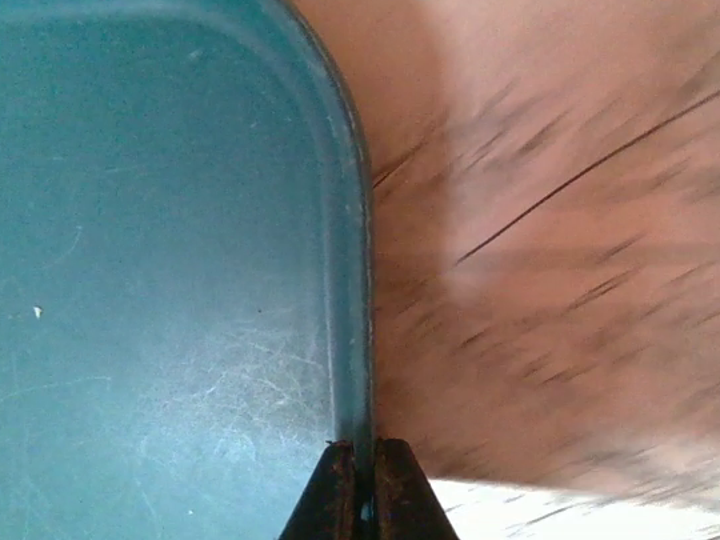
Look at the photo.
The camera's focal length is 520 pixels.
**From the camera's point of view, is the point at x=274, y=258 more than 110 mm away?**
no

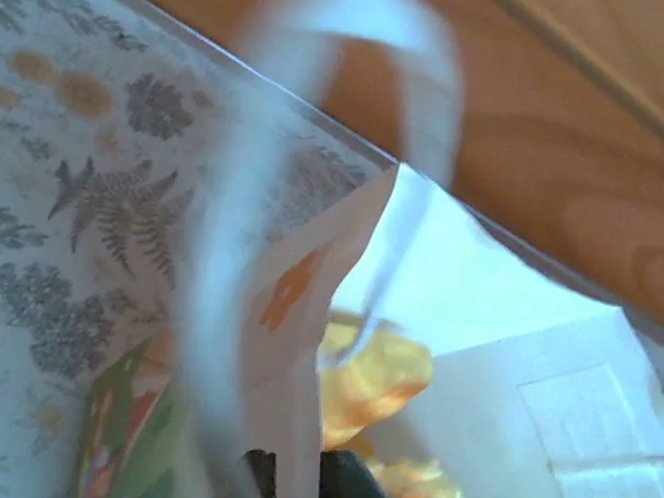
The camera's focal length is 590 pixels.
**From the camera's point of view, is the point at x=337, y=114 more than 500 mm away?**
yes

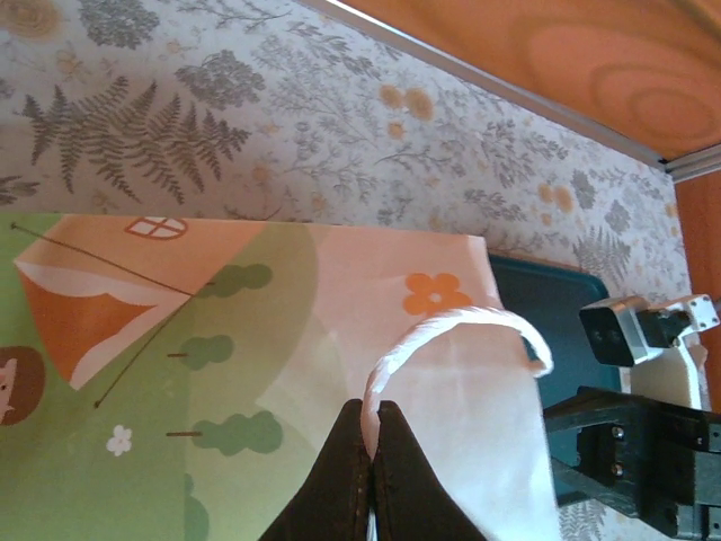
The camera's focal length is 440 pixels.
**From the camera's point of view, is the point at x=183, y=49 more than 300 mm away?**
yes

